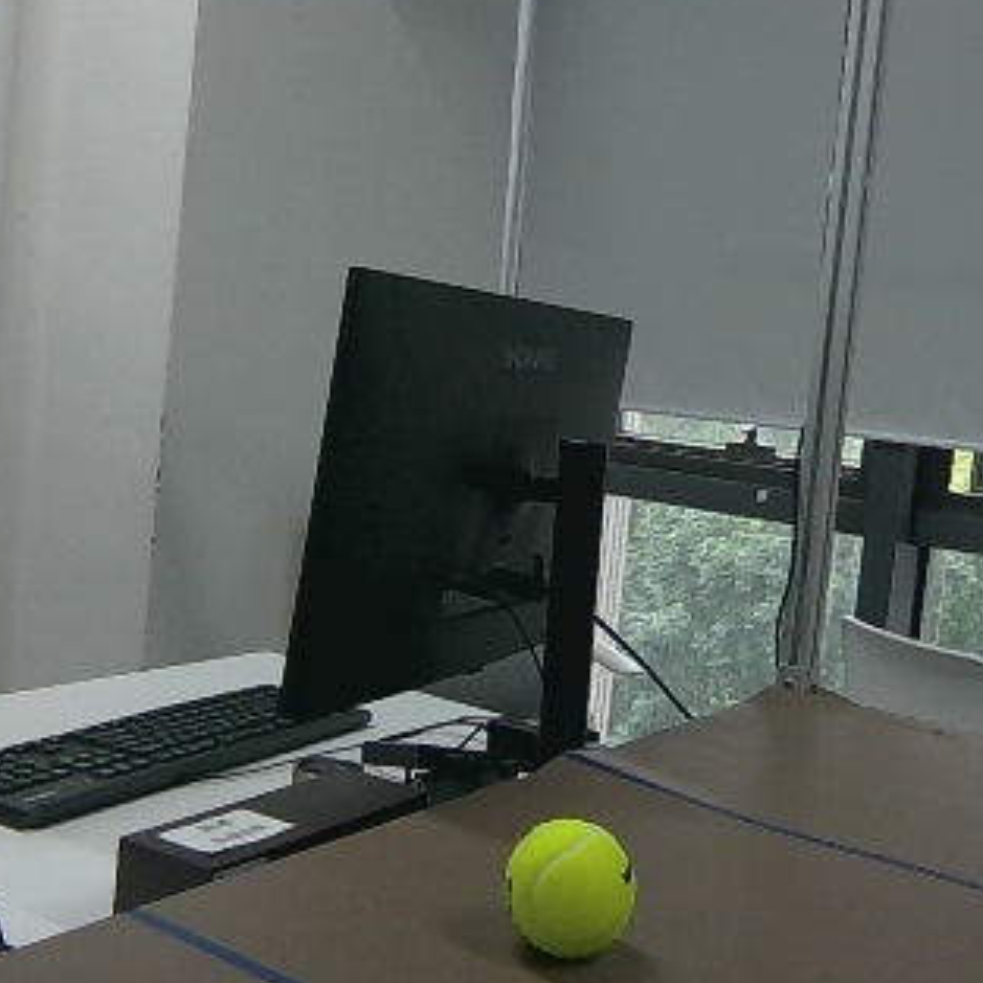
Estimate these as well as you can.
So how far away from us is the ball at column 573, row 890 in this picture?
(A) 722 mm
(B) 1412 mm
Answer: A
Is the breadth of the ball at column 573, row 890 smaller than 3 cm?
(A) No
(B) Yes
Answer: A
